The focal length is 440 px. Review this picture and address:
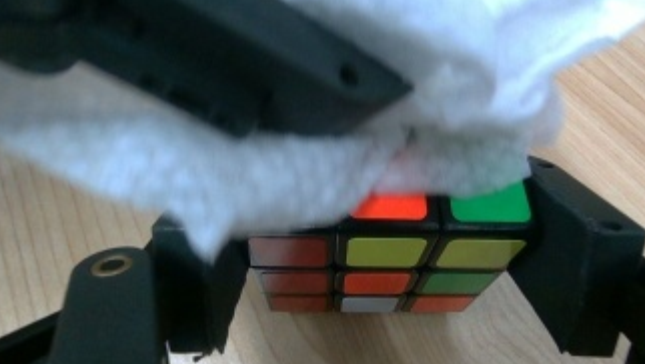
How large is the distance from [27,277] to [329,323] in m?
0.098

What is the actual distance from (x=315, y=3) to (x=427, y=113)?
2.4cm

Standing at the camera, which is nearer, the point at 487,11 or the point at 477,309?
the point at 487,11

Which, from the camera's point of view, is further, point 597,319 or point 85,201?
point 85,201

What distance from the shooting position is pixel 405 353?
12.8 centimetres

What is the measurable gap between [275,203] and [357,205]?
14 millimetres

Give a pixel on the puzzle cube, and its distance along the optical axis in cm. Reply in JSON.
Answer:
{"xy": [389, 257], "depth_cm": 7.9}

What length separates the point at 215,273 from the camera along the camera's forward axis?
0.067 meters

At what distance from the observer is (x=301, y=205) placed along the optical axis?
0.227 feet

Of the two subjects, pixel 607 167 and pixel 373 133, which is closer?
pixel 373 133

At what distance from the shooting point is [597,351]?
66 mm

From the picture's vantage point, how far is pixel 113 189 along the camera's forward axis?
0.063 meters

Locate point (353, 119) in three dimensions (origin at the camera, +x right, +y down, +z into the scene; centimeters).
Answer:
(0.4, -0.9, 6.1)

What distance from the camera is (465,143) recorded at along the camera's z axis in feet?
0.249

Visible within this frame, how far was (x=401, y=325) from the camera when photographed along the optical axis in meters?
0.132

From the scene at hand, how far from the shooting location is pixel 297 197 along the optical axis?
0.068 m

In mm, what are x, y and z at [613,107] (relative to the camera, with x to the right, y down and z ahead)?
(115, -30, 167)

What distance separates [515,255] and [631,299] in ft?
0.065
